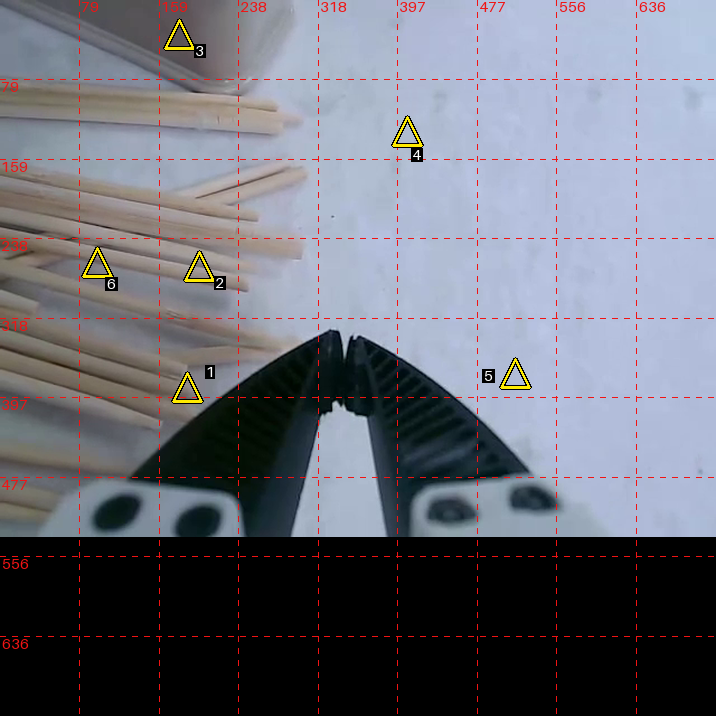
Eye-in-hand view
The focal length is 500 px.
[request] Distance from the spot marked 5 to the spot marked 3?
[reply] 18.4 cm
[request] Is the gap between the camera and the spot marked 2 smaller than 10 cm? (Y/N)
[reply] N
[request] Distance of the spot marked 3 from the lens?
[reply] 18.7 cm
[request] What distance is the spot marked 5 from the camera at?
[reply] 20.6 cm
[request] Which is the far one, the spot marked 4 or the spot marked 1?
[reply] the spot marked 4
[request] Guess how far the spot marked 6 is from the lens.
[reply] 17.2 cm
